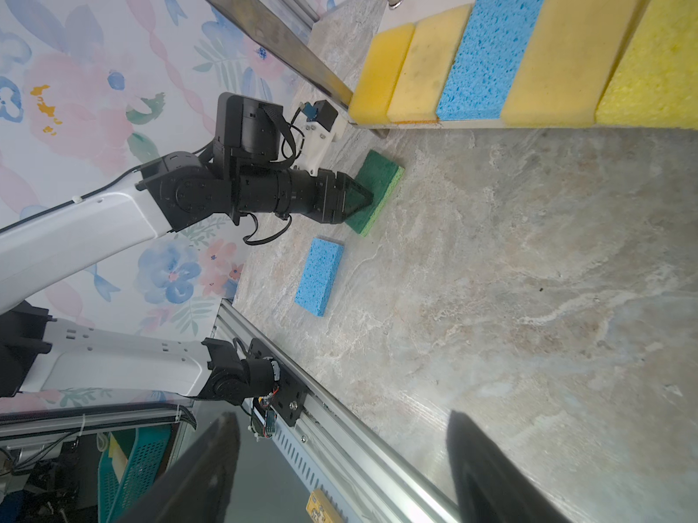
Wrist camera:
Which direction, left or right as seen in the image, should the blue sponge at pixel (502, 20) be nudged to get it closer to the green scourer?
left
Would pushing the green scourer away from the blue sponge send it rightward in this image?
no
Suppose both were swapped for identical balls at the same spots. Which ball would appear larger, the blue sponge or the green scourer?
the blue sponge
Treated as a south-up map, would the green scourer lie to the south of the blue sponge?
no
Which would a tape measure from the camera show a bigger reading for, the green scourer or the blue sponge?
the green scourer
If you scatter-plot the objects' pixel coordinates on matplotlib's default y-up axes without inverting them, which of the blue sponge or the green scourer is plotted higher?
the green scourer
